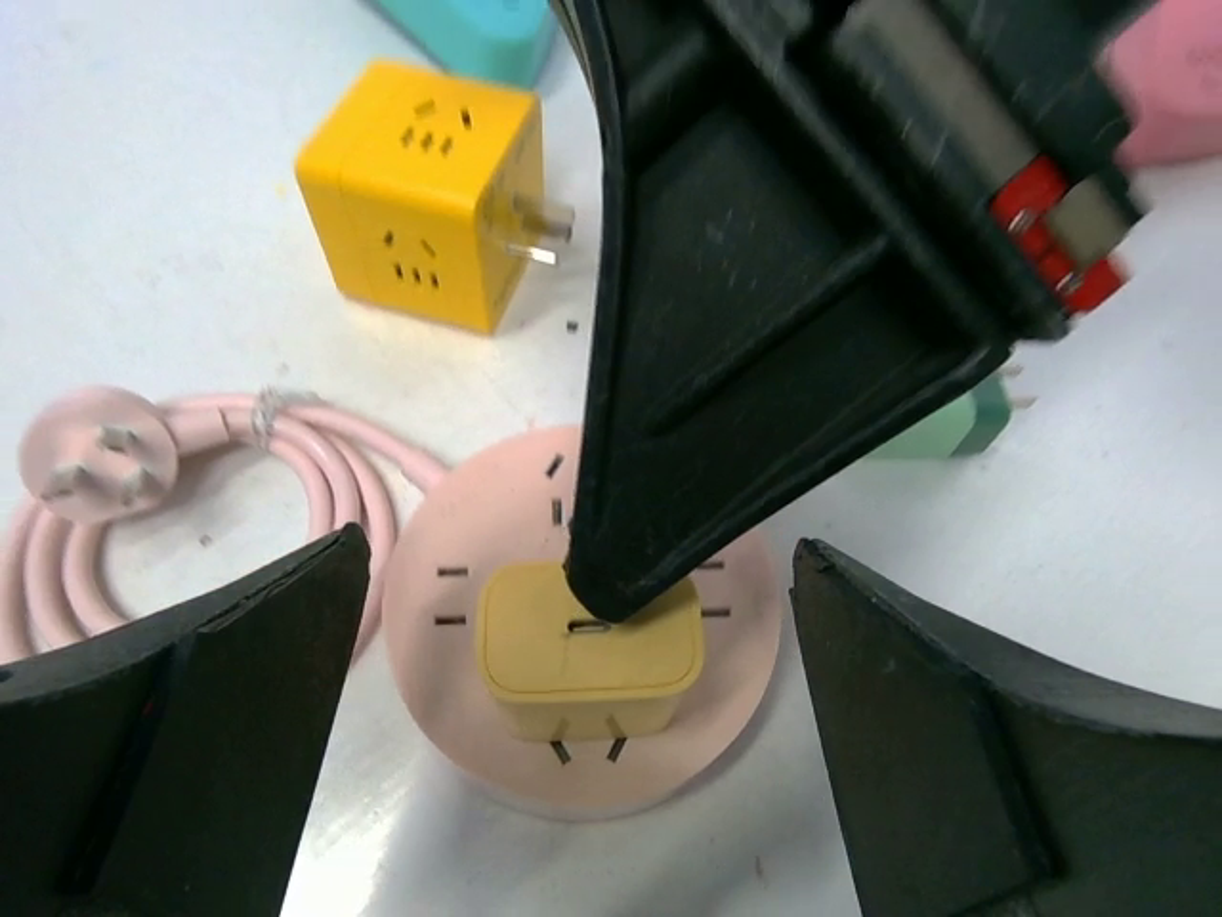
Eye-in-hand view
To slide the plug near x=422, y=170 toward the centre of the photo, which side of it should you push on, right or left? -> Left
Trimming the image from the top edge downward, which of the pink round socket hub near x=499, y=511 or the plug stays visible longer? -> The pink round socket hub
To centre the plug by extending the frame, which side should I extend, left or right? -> Left
